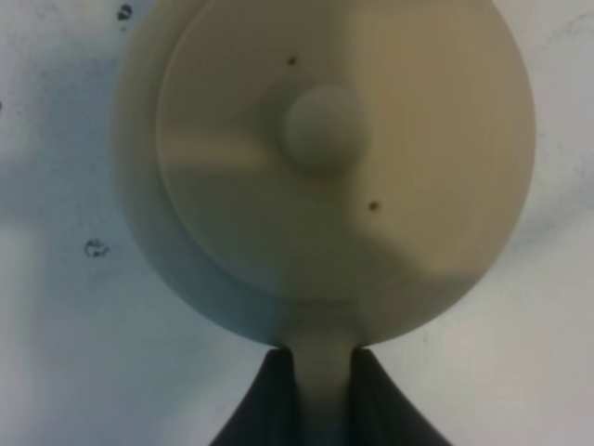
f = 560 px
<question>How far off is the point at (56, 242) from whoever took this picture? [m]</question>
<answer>0.202m</answer>
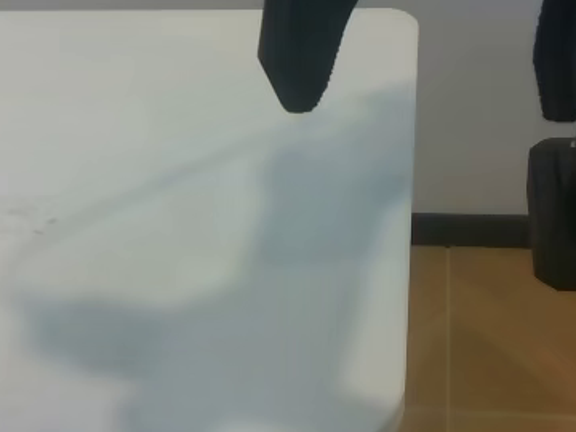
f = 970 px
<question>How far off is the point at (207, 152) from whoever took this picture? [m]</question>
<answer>0.539m</answer>
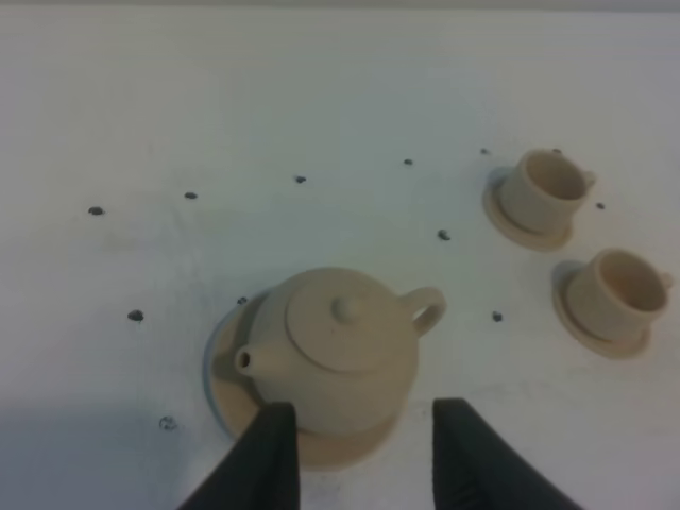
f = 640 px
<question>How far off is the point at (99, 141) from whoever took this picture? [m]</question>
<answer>0.386m</answer>
